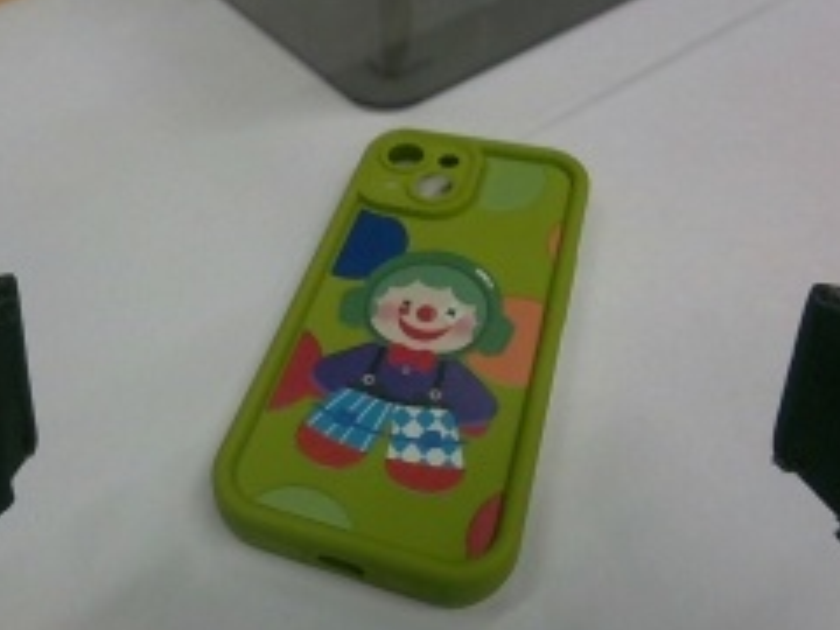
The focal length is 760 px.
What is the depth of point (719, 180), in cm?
25.4
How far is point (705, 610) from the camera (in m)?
0.17
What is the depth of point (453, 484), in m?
0.18
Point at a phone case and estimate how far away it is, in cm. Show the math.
Location: (376, 460)
Endpoints: (279, 331), (546, 388)
Apparent size = √((546 − 279)² + (388 − 331)²) = 273 px
Actual size ≈ 7.3 cm
Depth = focal length × actual size / apparent size = 760 × 7.3 / 273 = 20.3 cm
